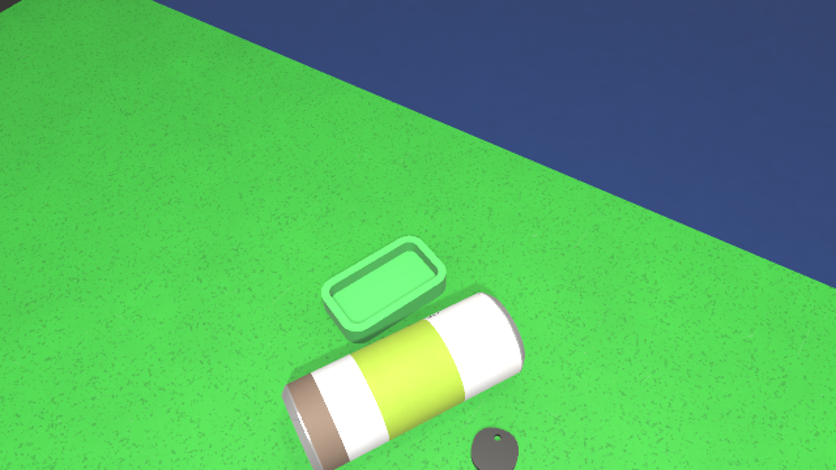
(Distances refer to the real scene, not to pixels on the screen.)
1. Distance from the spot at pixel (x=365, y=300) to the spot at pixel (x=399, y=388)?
9.7 centimeters
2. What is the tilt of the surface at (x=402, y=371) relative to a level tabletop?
14 deg
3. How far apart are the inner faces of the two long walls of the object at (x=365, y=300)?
3.6 centimeters
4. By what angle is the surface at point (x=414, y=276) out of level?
0 deg
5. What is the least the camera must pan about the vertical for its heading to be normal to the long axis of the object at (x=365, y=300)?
36 deg
